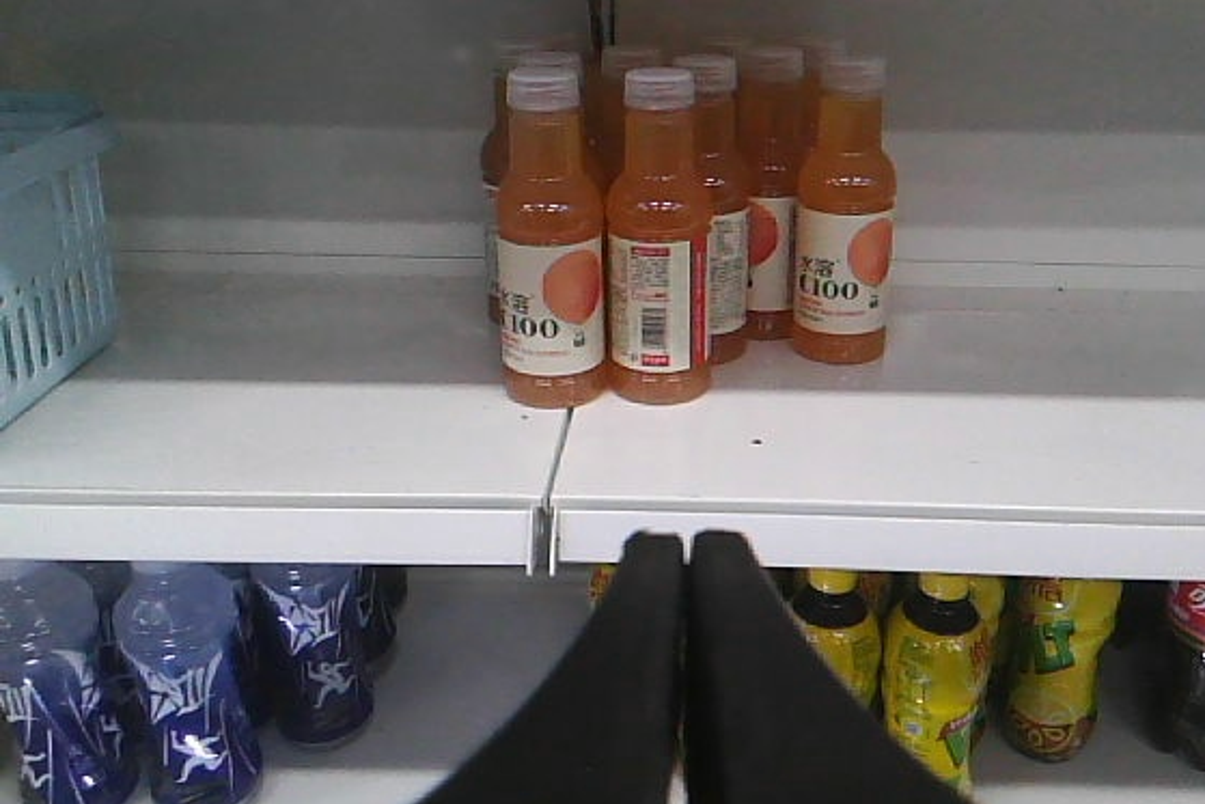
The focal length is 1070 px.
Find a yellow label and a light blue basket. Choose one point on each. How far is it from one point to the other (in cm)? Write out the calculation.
Yellow label: pixel (1065, 615), depth ~ 73.1 cm
Light blue basket: pixel (54, 248), depth ~ 64.4 cm
Offset in the image plane ~ 68.0 cm
Depth offset = 73.1 - 64.4 = 8.7 cm
Distance = sqrt(offset in the image plane**2 + depth offset**2) = sqrt(68.0**2 + 8.7**2) = 68.6 cm
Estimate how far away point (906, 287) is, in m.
0.852
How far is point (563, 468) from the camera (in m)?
0.585
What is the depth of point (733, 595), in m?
0.100
